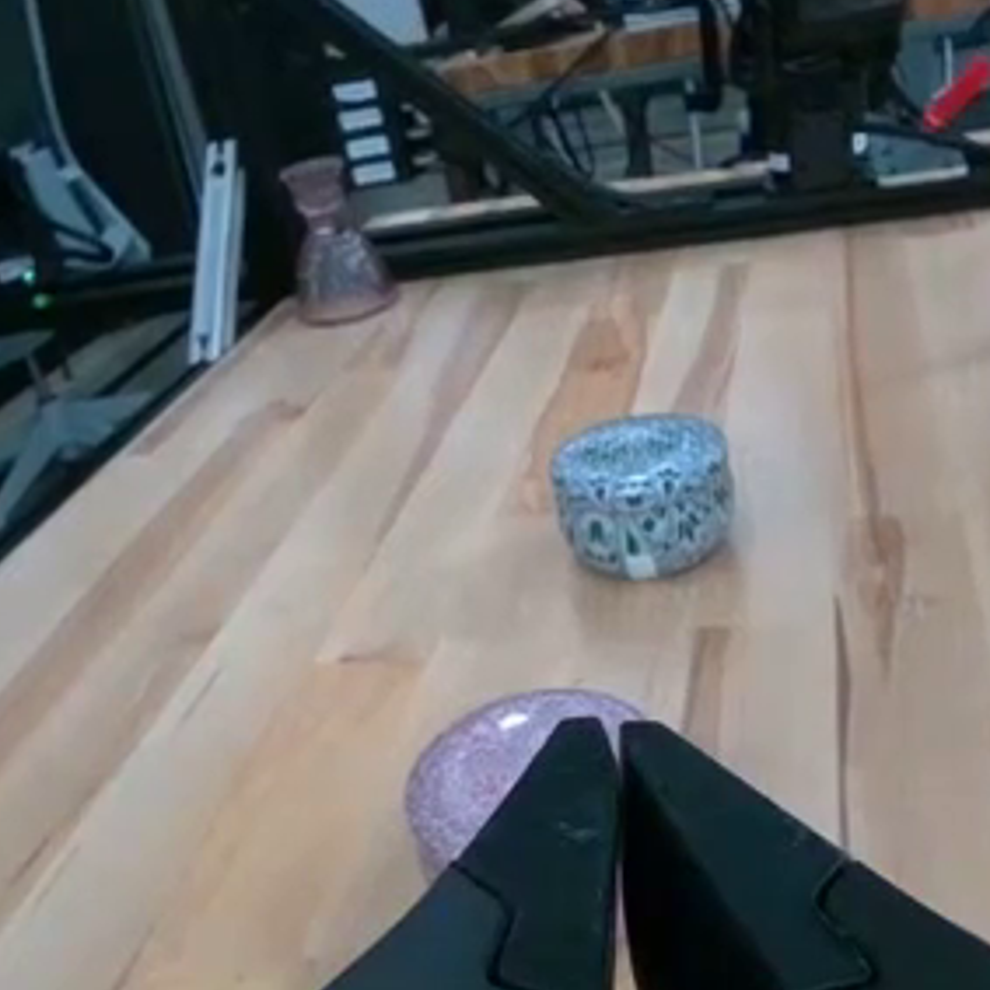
Please work out how wide the patterned round holder at (645,477) is. Report lengths in inches. 2.3 in.
